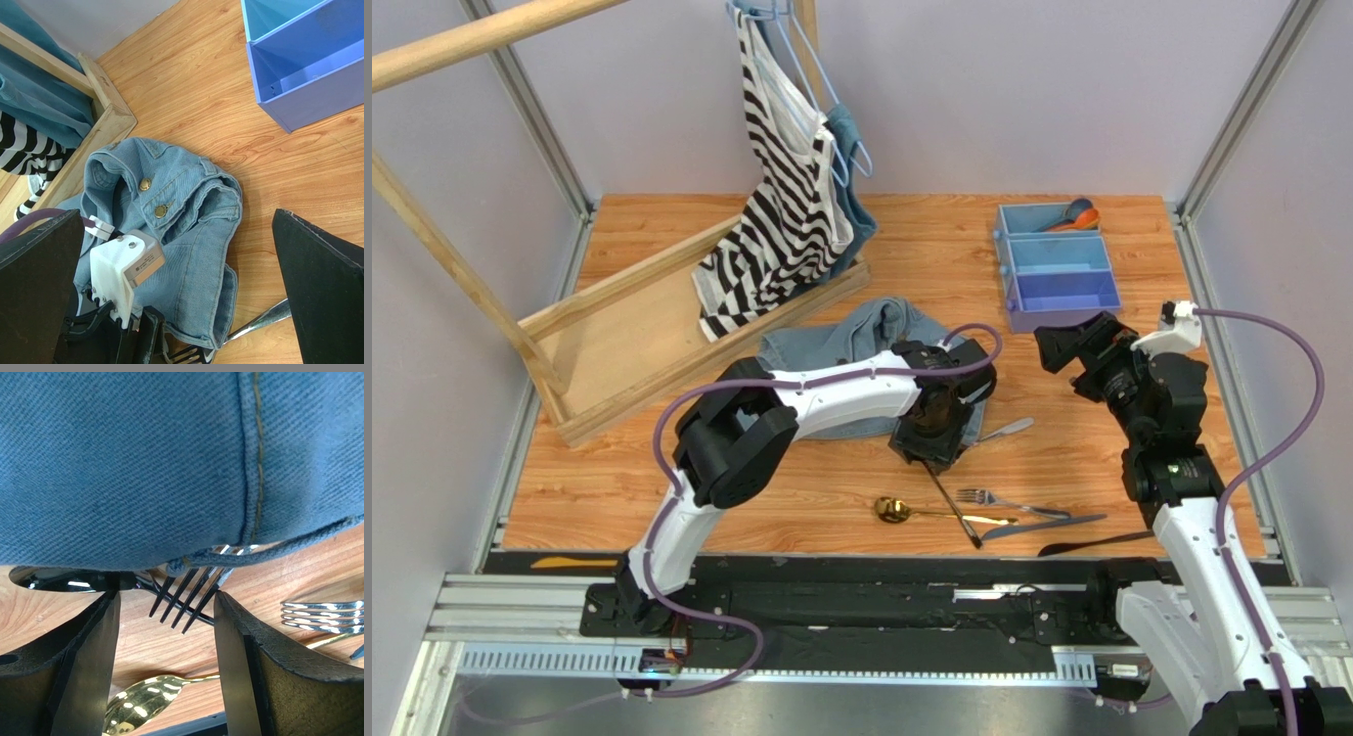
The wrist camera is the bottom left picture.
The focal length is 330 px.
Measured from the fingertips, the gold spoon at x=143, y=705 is 8.1 cm away.
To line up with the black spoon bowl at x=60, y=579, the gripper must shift left.
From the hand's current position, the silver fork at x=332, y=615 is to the right.
